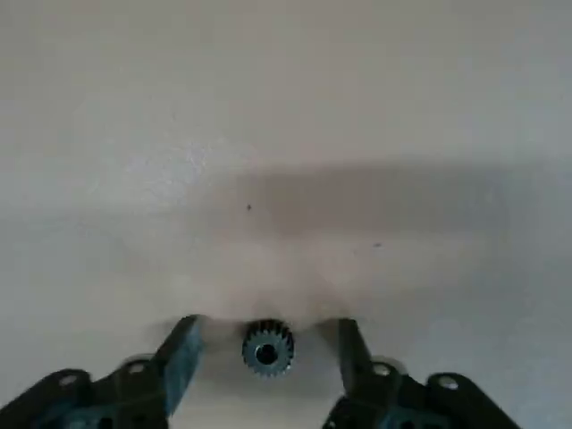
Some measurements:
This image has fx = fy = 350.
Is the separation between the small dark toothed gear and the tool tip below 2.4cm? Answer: yes
